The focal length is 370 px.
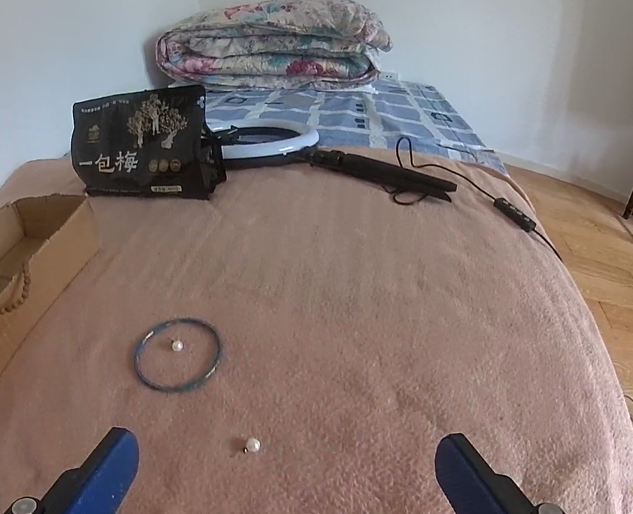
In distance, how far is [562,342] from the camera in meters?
0.290

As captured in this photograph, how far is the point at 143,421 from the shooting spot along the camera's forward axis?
0.706 feet

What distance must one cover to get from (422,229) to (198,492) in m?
0.358

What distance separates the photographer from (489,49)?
1336mm

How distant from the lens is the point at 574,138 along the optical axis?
1472mm

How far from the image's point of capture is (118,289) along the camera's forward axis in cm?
32.2

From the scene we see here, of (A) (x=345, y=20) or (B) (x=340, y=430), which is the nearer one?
(B) (x=340, y=430)

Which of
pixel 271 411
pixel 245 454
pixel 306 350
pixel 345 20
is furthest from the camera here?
pixel 345 20

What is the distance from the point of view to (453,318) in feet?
1.010

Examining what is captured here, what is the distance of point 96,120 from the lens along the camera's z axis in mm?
450

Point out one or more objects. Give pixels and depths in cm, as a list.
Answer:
- pearl earring (176, 345): 26.6 cm
- pink blanket (340, 298): 32.1 cm

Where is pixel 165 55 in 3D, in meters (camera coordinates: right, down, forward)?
(-0.474, -0.704, 1.038)

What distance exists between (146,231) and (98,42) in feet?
2.721

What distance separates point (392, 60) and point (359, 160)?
1222mm

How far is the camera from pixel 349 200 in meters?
0.472

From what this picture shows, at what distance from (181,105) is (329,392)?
38.6cm

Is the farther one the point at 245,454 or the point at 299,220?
the point at 299,220

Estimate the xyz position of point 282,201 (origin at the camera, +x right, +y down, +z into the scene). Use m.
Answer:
(-0.042, -0.071, 0.466)
